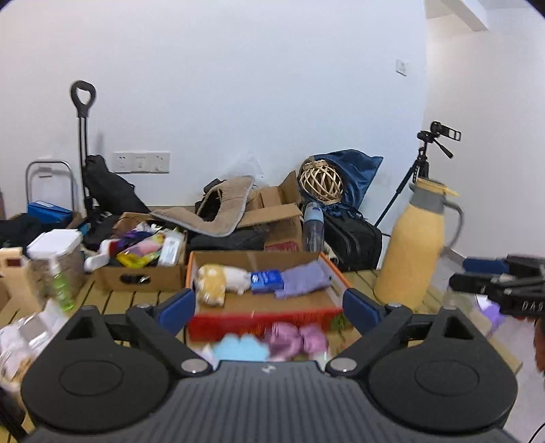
**what is distance of the purple satin bow to the camera
(in millimetres) Reply in plain English.**
Along the camera's viewing axis, the purple satin bow is 389 mm out.

**Of the red box and the blue tissue pack located at (x=265, y=280), which one is farther from the camera? Reply in plain English.**
Comparing the red box and the blue tissue pack located at (x=265, y=280), the more distant object is the blue tissue pack.

